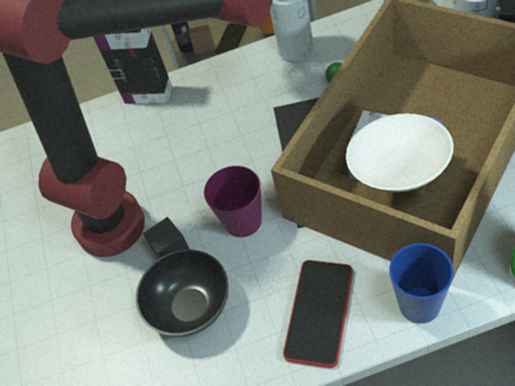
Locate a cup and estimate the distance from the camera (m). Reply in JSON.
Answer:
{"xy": [421, 280], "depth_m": 0.919}

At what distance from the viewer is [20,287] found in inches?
41.17

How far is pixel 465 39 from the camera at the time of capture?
1.082m

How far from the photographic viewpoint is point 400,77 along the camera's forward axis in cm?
115.7

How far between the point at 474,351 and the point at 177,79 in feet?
3.395

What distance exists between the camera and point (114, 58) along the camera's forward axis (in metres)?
1.142

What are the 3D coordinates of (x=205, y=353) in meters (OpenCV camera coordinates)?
(-0.070, 0.216, 0.934)

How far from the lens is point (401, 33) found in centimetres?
114.4

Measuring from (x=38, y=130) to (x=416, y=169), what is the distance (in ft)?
1.639

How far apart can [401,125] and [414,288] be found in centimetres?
22.9

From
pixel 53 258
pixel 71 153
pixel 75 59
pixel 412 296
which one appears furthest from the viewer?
pixel 75 59

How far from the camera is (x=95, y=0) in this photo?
800mm

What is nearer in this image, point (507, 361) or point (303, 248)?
point (303, 248)

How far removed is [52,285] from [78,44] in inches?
72.30

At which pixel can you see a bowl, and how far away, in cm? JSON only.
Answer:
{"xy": [182, 293], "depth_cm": 98.9}

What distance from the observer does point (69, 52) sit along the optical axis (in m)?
2.668

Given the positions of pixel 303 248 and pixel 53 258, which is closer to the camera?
pixel 303 248

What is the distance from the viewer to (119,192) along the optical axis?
0.992 metres

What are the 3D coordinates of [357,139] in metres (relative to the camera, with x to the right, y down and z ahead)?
(0.141, -0.075, 0.978)
